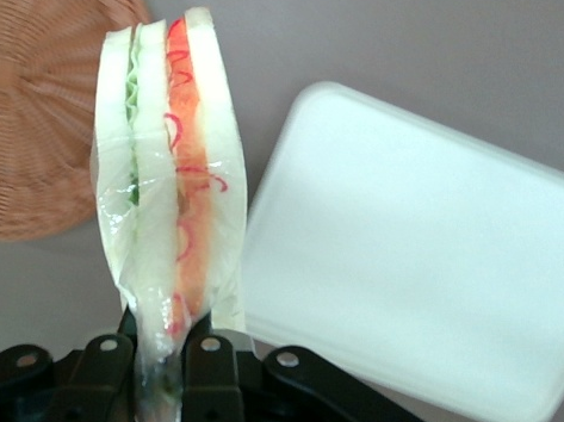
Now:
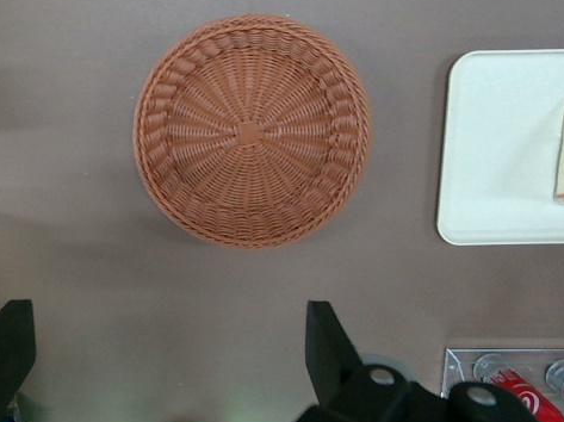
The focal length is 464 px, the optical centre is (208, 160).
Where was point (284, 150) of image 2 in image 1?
[46, 116]
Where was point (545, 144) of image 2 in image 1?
[385, 243]
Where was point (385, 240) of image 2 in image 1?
hidden
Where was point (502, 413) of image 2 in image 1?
on the gripper
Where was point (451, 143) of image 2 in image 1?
[270, 195]
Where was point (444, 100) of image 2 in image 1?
[280, 136]
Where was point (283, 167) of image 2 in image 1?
[38, 138]
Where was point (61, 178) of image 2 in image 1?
out of view
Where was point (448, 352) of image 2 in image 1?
out of view
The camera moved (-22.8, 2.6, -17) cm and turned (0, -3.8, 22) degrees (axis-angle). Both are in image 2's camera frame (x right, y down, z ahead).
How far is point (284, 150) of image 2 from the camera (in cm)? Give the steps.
Match in image 1: (46, 116)
Lens distortion: small
With the camera's turn undone = (46, 116) rotated by (0, 3.8, -22) degrees = (75, 174)
Parallax in x = 75 − 284 = -209 px
Pixels from centre = 75 − 208 = -133 px
Depth = (focal length × move right − pixels from centre × move ahead) ÷ parallax = (464 × (-22.8) − (-133) × (-17)) ÷ (-209) = (-10579.2 − 2261) ÷ (-209) = -12840.2 ÷ (-209) = 61.4 cm
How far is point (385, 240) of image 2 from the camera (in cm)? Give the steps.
Match in image 1: hidden, so can't triangulate
Depth ≈ 65.3 cm
